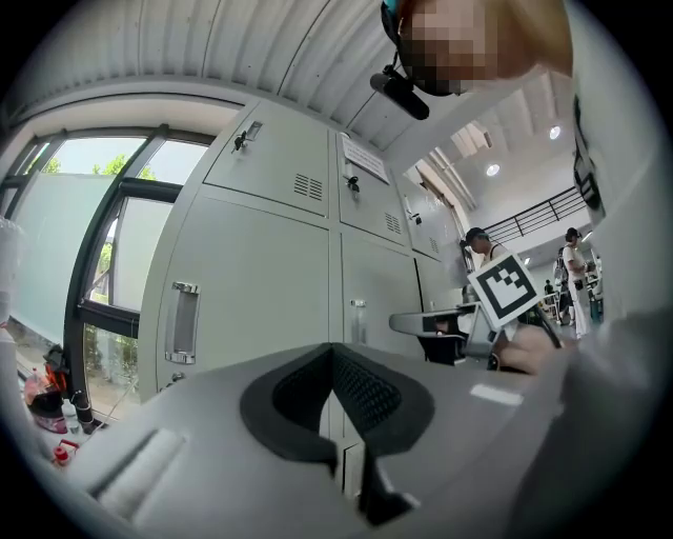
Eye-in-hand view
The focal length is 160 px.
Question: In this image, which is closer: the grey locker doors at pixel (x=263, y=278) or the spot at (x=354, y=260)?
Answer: The grey locker doors at pixel (x=263, y=278)

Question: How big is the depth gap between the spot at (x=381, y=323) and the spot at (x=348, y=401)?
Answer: Approx. 0.251 m

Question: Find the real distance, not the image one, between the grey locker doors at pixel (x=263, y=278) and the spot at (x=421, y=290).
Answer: Approx. 0.442 m

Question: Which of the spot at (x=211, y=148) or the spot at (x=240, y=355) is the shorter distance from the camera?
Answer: The spot at (x=240, y=355)

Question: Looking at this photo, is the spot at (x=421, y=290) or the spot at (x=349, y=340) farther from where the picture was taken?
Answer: The spot at (x=421, y=290)

